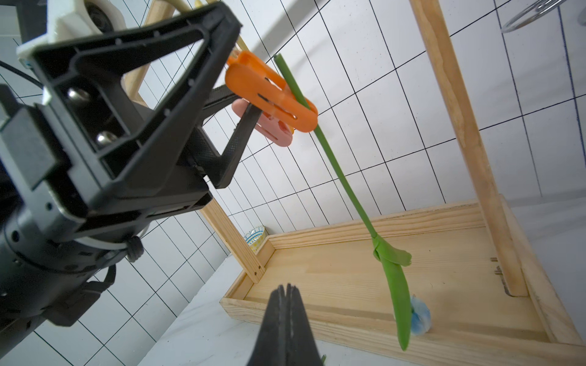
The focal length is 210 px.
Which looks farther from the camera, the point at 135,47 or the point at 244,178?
the point at 244,178

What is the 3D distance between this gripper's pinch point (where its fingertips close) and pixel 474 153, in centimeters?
23.5

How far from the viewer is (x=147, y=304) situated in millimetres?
693

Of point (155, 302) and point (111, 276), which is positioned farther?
point (155, 302)

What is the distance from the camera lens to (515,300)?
9.99 inches

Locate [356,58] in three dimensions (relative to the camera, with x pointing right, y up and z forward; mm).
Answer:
(141, 229, 402)

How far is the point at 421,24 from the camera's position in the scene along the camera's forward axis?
182 mm

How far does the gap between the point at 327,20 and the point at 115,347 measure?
983 millimetres

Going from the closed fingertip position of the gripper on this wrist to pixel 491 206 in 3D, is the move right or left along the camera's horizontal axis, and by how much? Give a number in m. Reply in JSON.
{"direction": "right", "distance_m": 0.225}

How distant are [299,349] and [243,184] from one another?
2.284 ft

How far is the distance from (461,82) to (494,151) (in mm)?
282

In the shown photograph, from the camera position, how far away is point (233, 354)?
1.420 ft

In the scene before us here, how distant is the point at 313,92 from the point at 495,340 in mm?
453

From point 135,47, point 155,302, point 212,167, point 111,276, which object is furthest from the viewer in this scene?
point 155,302

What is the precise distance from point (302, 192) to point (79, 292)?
0.524 m

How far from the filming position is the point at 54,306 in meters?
0.129

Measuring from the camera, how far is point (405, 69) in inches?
14.90

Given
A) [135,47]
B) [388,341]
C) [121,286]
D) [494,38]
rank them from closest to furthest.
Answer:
[135,47]
[388,341]
[494,38]
[121,286]

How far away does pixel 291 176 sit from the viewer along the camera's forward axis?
0.618m

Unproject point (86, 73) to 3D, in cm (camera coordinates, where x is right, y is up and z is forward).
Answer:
(-7.4, 3.8, 7.6)

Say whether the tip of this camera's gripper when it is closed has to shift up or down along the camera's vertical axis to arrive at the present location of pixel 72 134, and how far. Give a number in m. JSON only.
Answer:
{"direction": "up", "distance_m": 0.067}

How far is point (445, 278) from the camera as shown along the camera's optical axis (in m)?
0.318

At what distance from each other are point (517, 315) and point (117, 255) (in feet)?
1.352

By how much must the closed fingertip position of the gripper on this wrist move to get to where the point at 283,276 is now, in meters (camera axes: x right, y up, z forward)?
(-0.003, -0.181, 0.453)

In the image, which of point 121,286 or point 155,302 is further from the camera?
point 155,302

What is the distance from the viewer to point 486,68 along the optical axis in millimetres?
324

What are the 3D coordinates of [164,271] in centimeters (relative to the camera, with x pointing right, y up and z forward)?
(-44.2, -30.4, 75.5)
